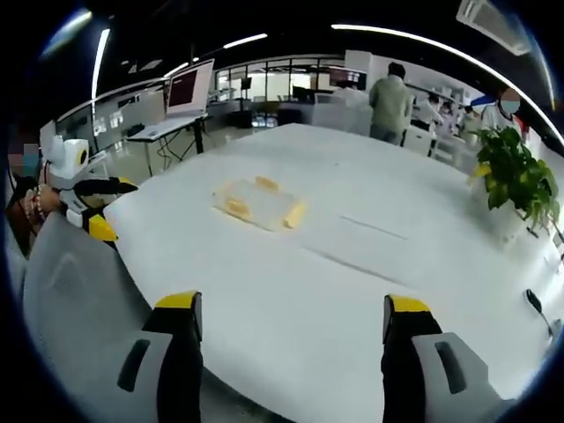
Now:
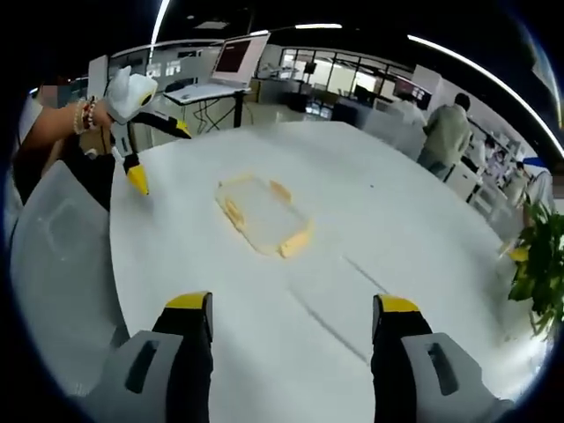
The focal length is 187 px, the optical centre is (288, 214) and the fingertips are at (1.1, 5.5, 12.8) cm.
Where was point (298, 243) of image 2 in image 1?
[298, 215]
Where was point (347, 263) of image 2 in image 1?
[344, 219]
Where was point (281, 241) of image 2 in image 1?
[284, 217]
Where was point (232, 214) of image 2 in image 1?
[235, 210]
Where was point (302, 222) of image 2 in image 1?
[294, 201]
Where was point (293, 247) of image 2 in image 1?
[294, 219]
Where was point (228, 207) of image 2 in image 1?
[230, 206]
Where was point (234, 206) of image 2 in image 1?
[237, 202]
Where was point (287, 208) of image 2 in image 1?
[278, 194]
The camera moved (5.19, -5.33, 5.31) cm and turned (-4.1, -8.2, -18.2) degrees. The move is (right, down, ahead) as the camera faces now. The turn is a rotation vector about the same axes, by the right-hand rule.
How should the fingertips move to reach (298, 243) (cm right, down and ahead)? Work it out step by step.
In image 1: (298, 215)
Lens distortion: small
With the camera's turn undone = (298, 215) rotated by (4.1, 8.2, 18.2) degrees = (326, 209)
Parallax in y = 209 − 243 = -34 px
Pixels from centre = 209 − 214 = -5 px
Depth = (focal length × move down − pixels from centre × move ahead) ÷ parallax = (187 × (-5.33) − (-5) × 5.31) ÷ (-34) = (-996.71 − (-26.55)) ÷ (-34) = -970.16 ÷ (-34) = 28.5 cm
Right of the camera = (x − centre x) × depth ÷ focal length = (298 − 288) × 28.5 ÷ 187 = 1.5 cm
Down from the camera = (y − centre y) × depth ÷ focal length = (243 − 214) × 28.5 ÷ 187 = 4.4 cm
From the fingertips = (right, down, depth) − fingertips = (1.5, 4.4, 28.5) − (1.1, 5.5, 12.8) = (0.4, -1.1, 15.7) cm
Is that point where the fingertips would close? no
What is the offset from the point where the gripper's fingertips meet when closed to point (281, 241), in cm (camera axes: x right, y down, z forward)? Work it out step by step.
In image 1: (284, 217)
Lens distortion: small
With the camera's turn undone = (284, 217) rotated by (4.1, 8.2, 18.2) degrees = (312, 207)
Parallax in y = 207 − 241 = -34 px
Pixels from centre = 207 − 214 = -7 px
Depth = (focal length × move down − pixels from centre × move ahead) ÷ parallax = (187 × (-5.33) − (-7) × 5.31) ÷ (-34) = (-996.71 − (-37.17)) ÷ (-34) = -959.54 ÷ (-34) = 28.2 cm
Right of the camera = (x − centre x) × depth ÷ focal length = (281 − 288) × 28.2 ÷ 187 = -1.1 cm
Down from the camera = (y − centre y) × depth ÷ focal length = (241 − 214) × 28.2 ÷ 187 = 4.1 cm
From the fingertips = (right, down, depth) − fingertips = (-1.1, 4.1, 28.2) − (1.1, 5.5, 12.8) = (-2.2, -1.4, 15.4) cm
Is that point where the fingertips would close? no
